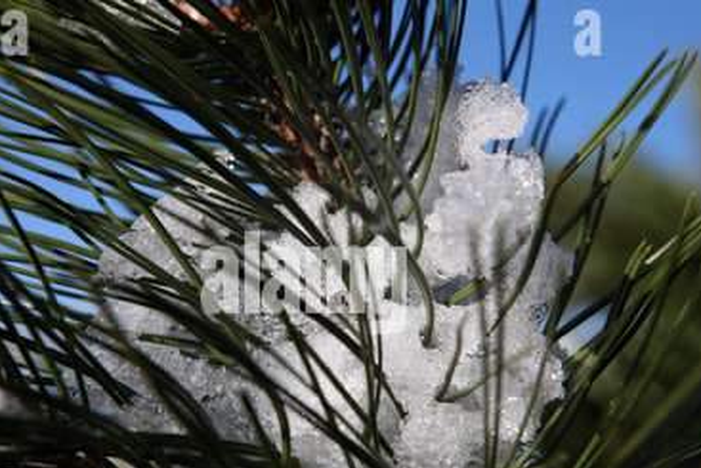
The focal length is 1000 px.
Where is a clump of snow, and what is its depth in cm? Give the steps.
Pixel: (411, 369)
Opposite edges: (132, 426), (556, 247)
Size in the image = sqrt((556 - 132)^2 + (426 - 247)^2) = 460 px
Actual size ≈ 10.5 cm
Depth = focal length * actual size / size in the image = 1000 * 10.5 / 460 = 22.8 cm
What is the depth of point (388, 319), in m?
0.238
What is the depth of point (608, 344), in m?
0.218
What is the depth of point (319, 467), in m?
0.219
